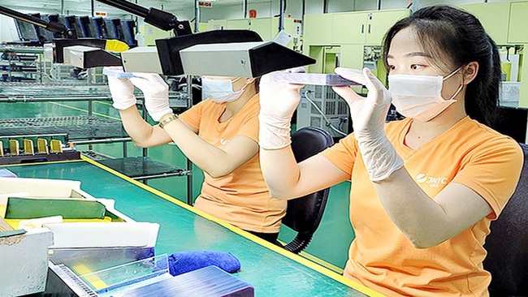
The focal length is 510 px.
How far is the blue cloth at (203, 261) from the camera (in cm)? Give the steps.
Edge pixels: (168, 263), (239, 260)
Physical size ≈ 15.3 cm
Size in pixels = sqrt((239 - 168)^2 + (263 - 260)^2) = 71 px
Distance from the camera = focal length * physical size / size in pixels = 510 * 15.3 / 71 = 109.9 cm
